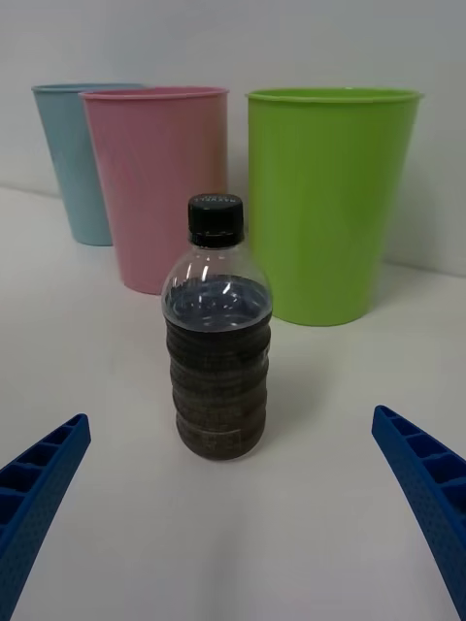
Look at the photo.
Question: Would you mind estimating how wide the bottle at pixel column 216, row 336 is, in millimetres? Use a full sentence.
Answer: The true width of the bottle at pixel column 216, row 336 is 63 mm.

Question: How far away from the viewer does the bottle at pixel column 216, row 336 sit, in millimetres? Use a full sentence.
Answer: From the lens, the bottle at pixel column 216, row 336 is about 216 mm away.

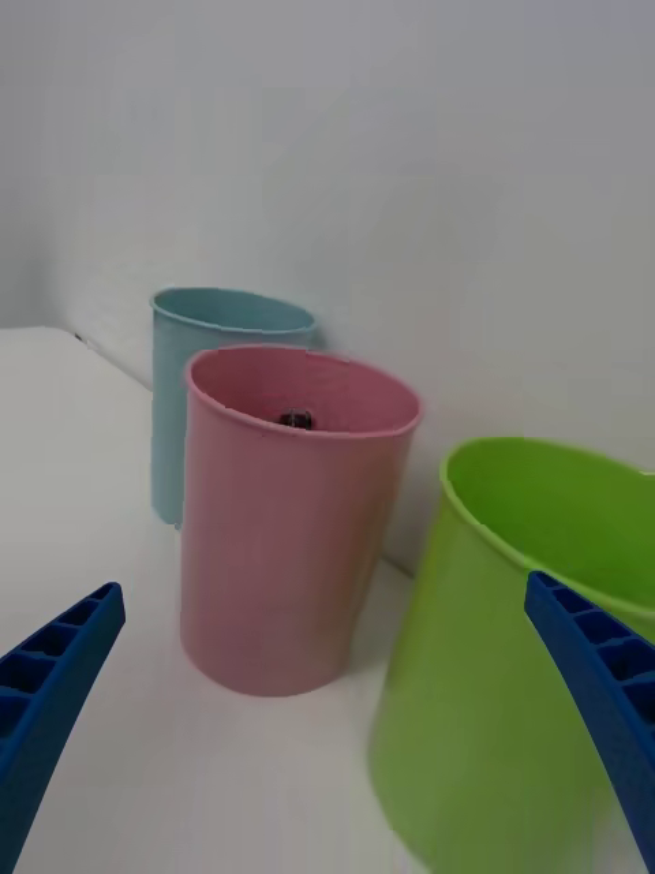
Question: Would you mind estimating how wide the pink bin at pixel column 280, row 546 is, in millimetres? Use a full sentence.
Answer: The true width of the pink bin at pixel column 280, row 546 is 140 mm.

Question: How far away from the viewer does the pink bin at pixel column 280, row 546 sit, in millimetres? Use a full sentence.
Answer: From the lens, the pink bin at pixel column 280, row 546 is about 338 mm away.

